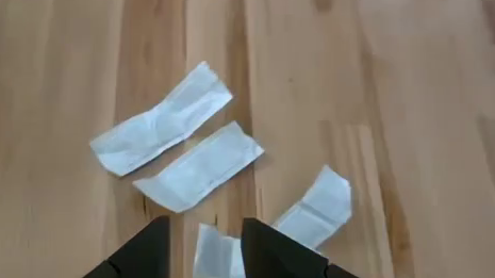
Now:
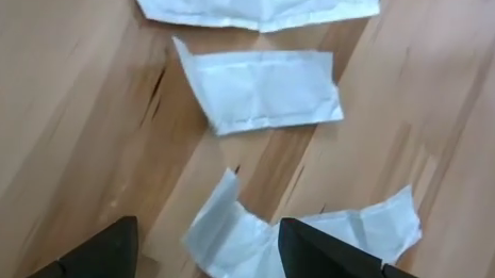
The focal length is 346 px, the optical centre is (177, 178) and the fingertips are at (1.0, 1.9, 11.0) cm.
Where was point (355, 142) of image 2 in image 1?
[289, 155]
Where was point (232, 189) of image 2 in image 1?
[212, 232]
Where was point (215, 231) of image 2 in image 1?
[221, 260]
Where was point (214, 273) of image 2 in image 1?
out of view
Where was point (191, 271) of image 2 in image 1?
out of view
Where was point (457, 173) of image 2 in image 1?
[393, 121]
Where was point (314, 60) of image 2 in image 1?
[226, 131]
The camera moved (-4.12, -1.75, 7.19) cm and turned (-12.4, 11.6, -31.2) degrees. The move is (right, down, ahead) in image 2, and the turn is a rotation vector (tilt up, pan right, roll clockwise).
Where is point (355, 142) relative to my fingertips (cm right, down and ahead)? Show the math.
Match in image 1: (289, 155)
Lens distortion: small
Corrected for the turn = (289, 155) rotated by (12.4, -11.6, 31.2) degrees = (235, 126)
Parallax in x = 235 - 355 = -120 px
Pixels from centre = 235 - 177 = 58 px
Depth = (focal length * move right - pixels from centre * move ahead) / parallax = (346 * (-4.12) - 58 * 7.19) / (-120) = (-1425.52 - 417.02) / (-120) = -1842.54 / (-120) = 15.4 cm
Right of the camera = (x - centre x) * depth / focal length = (355 - 177) * 15.4 / 346 = 7.9 cm
Down from the camera = (y - centre y) * depth / focal length = (142 - 178) * 15.4 / 346 = -1.6 cm
From the fingertips = (right, down, depth) - fingertips = (7.9, -1.6, 15.4) - (1.0, 1.9, 11.0) = (6.9, -3.5, 4.4) cm
Would closing now pinch that exact spot? no
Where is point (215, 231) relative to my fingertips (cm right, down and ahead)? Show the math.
Match in image 1: (221, 260)
Lens distortion: small
Corrected for the turn = (221, 260) rotated by (12.4, -11.6, 31.2) degrees = (126, 179)
Parallax in x = 126 - 215 = -89 px
Pixels from centre = 126 - 177 = -51 px
Depth = (focal length * move right - pixels from centre * move ahead) / parallax = (346 * (-4.12) - (-51) * 7.19) / (-89) = (-1425.52 - (-366.69)) / (-89) = -1058.83 / (-89) = 11.9 cm
Right of the camera = (x - centre x) * depth / focal length = (215 - 177) * 11.9 / 346 = 1.3 cm
Down from the camera = (y - centre y) * depth / focal length = (231 - 178) * 11.9 / 346 = 1.8 cm
From the fingertips = (right, down, depth) - fingertips = (1.3, 1.8, 11.9) - (1.0, 1.9, 11.0) = (0.3, -0.1, 0.9) cm
Would closing now pinch that exact spot? maybe
